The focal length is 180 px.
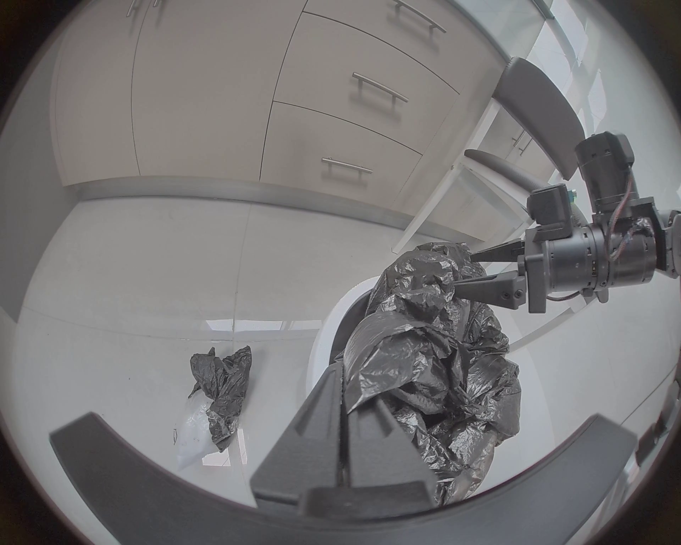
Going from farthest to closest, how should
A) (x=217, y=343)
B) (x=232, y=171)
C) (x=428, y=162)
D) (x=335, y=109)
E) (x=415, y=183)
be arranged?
1. (x=415, y=183)
2. (x=428, y=162)
3. (x=232, y=171)
4. (x=335, y=109)
5. (x=217, y=343)

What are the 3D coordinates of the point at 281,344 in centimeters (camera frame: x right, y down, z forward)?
(-11.7, 14.3, 34.6)

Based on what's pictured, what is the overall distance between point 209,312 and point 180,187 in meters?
0.451

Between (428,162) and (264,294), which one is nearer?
(264,294)

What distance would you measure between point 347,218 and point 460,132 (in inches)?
20.00

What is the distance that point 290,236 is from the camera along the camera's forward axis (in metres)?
0.542

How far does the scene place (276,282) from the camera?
0.430 meters

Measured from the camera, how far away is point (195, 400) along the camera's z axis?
18.9cm

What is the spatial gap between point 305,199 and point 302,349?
1.597ft

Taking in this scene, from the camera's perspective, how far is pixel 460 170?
40.4cm

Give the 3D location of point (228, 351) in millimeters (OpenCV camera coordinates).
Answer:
(-211, 147, 298)

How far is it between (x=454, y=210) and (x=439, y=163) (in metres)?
0.279

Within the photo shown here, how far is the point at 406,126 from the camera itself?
406 millimetres

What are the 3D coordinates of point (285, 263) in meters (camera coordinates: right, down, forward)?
(-0.144, -0.025, 0.472)

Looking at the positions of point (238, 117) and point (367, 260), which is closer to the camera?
point (238, 117)

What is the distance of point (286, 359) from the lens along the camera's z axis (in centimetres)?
33.1

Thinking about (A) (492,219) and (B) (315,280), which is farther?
(A) (492,219)

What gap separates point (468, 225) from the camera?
80.7 centimetres

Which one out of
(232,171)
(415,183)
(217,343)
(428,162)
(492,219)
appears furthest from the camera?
(492,219)

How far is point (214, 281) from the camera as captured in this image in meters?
0.367

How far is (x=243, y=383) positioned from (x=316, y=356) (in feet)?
0.581

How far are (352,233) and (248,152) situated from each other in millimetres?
426

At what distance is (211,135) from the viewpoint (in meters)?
0.325
